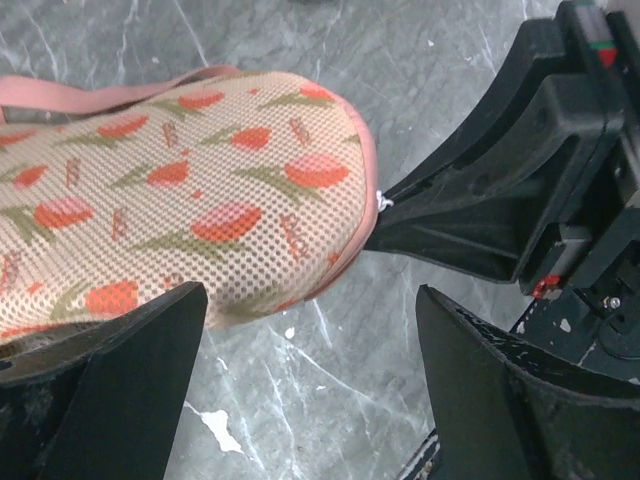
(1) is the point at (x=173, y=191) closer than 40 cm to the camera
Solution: yes
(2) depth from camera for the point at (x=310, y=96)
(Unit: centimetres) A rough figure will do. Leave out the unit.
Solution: 23
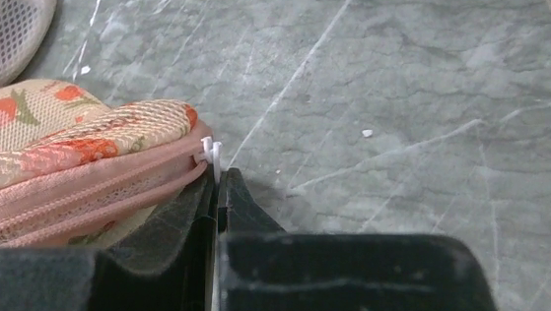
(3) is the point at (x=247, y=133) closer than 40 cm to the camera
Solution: yes
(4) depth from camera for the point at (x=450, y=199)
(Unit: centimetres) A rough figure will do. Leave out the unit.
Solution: 19
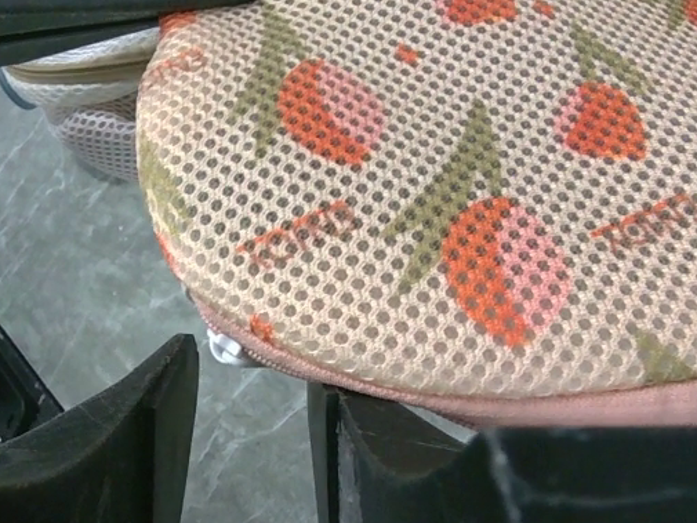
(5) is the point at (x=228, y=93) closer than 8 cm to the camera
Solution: no
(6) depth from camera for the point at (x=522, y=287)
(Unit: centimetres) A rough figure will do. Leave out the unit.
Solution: 11
